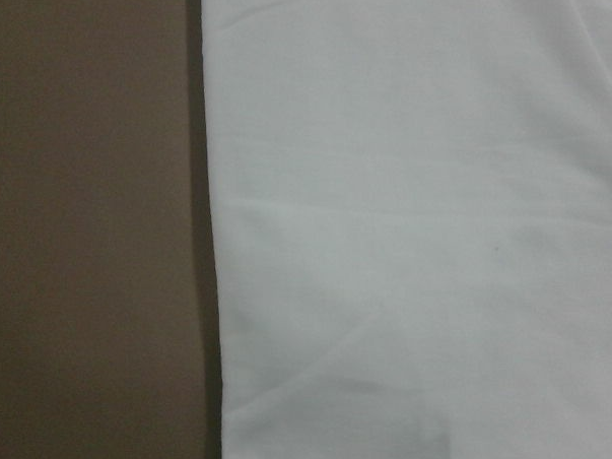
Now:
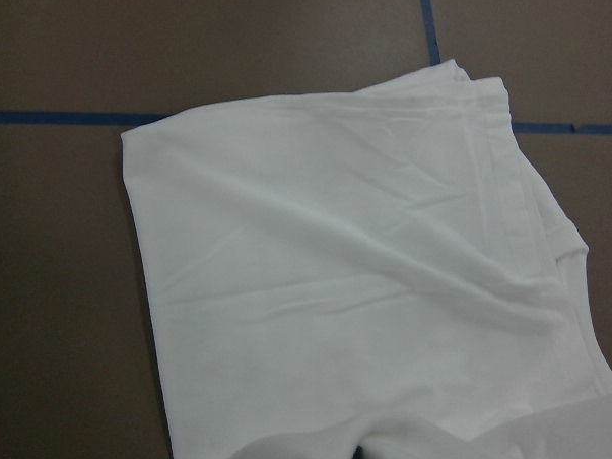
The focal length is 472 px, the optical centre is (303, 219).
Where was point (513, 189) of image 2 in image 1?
out of view
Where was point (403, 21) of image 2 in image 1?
out of view
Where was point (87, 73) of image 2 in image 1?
out of view
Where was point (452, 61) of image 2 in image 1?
out of view
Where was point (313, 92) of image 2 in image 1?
out of view
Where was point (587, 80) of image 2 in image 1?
out of view
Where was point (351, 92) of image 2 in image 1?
out of view
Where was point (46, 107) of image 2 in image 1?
out of view
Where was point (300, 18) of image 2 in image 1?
out of view
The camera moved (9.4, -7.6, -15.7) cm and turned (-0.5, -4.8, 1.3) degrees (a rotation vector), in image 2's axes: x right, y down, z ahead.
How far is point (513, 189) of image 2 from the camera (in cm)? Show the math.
In image 1: out of view, so can't triangulate
Depth ≈ 40.5 cm
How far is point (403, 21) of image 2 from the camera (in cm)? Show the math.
In image 1: out of view, so can't triangulate
Depth ≈ 42.9 cm
